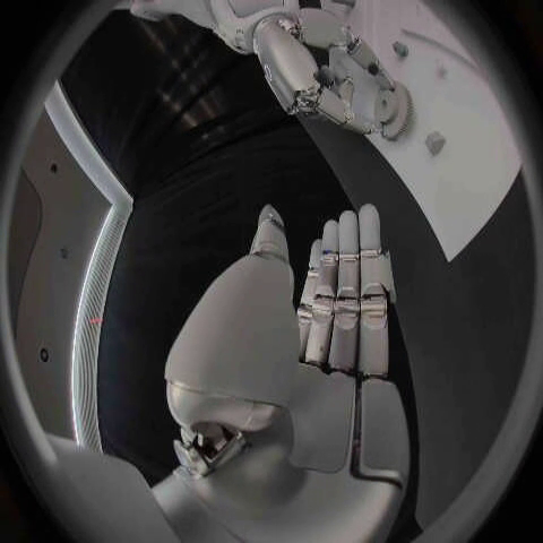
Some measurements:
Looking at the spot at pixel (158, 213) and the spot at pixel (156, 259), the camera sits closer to the spot at pixel (156, 259).
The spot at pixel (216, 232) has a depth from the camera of 29.8 inches.
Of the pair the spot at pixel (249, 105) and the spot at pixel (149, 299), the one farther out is the spot at pixel (249, 105).
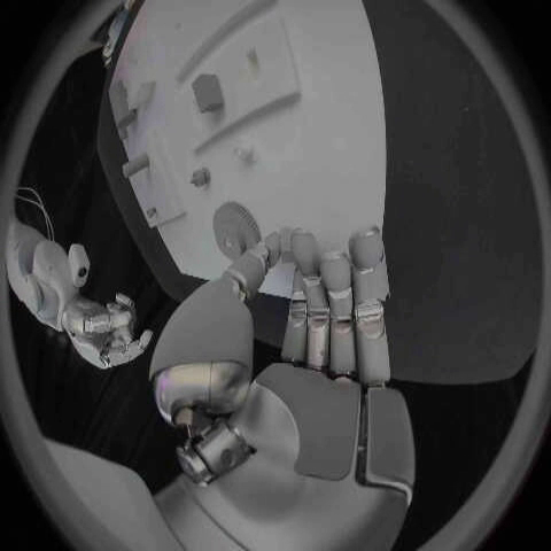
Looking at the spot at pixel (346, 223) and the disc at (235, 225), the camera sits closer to the spot at pixel (346, 223).
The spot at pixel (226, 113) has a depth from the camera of 3.6 inches.
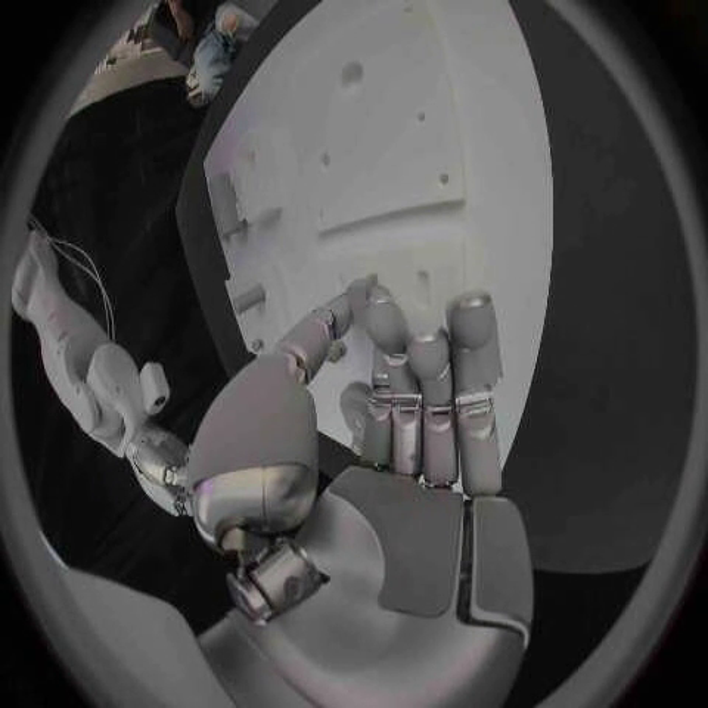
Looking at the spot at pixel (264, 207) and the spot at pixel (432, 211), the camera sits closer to the spot at pixel (432, 211).
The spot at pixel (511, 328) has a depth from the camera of 4.0 inches.
